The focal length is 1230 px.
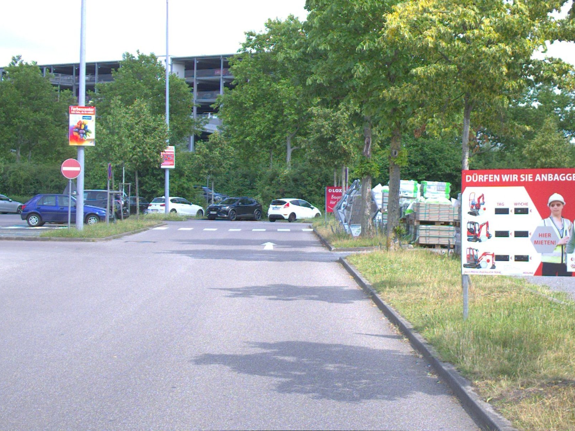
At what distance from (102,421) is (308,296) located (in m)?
10.2

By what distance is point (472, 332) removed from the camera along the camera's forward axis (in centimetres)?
1150

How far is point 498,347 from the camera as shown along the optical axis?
34.4 ft

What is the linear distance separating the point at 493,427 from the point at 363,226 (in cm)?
2695

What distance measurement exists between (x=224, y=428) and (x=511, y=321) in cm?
445

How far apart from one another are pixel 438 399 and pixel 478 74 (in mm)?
7008

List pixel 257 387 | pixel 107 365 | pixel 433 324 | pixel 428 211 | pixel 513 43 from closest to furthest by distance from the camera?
pixel 257 387
pixel 107 365
pixel 433 324
pixel 513 43
pixel 428 211

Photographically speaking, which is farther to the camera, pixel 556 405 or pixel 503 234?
pixel 503 234

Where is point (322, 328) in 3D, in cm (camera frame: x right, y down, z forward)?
(40, 127, 1390)

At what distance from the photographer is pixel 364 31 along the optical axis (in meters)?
25.6

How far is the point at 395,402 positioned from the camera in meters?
9.05

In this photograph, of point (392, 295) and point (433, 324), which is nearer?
point (433, 324)

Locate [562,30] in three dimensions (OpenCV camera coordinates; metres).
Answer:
(3.51, -2.34, 15.69)

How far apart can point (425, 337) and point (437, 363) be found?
1.53 meters

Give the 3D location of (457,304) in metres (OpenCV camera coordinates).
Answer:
(2.09, 1.09, 15.15)

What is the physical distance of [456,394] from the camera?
9343 millimetres

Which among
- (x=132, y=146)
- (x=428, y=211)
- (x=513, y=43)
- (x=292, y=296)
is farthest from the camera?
(x=132, y=146)

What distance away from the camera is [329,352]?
38.7 ft

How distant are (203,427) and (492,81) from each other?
8442mm

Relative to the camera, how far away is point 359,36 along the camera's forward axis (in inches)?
999

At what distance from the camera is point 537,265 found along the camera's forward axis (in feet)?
38.0

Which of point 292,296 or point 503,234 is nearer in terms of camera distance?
point 503,234

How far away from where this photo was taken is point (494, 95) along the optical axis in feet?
51.7
